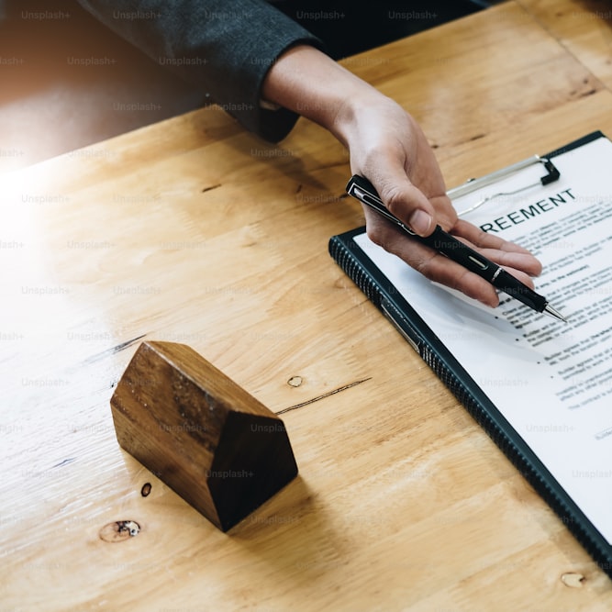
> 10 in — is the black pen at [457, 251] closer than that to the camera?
no
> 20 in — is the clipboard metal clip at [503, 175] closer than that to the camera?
no
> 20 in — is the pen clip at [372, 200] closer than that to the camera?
no
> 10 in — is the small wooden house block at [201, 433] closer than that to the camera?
no
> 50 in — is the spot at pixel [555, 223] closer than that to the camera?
yes
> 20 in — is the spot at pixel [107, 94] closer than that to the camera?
no
